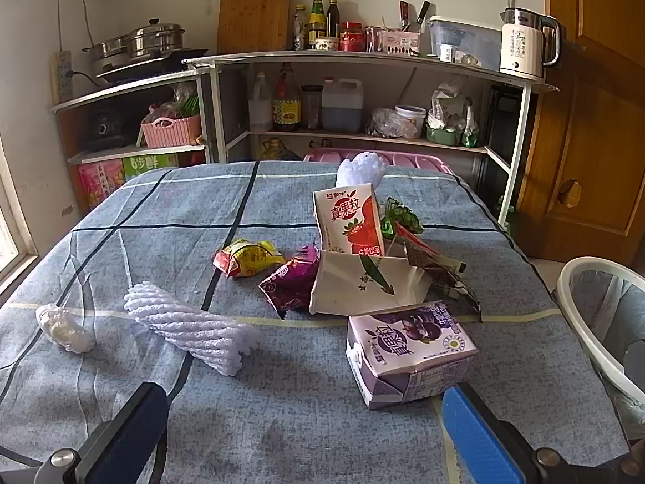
Q1. In the real world, how long is the purple snack wrapper at pixel <287, 287>?
A1. ~0.045 metres

Q2. Tell me the distance between the camera and the purple snack wrapper at pixel <287, 287>.
A2. ~0.254 metres

Q3. What's the spatial distance between the strawberry milk carton at pixel <345, 212> and the purple snack wrapper at pixel <287, 287>?
A3. ~0.077 metres

Q4. What does the purple snack wrapper at pixel <287, 287> measure across?
A4. ~0.031 metres

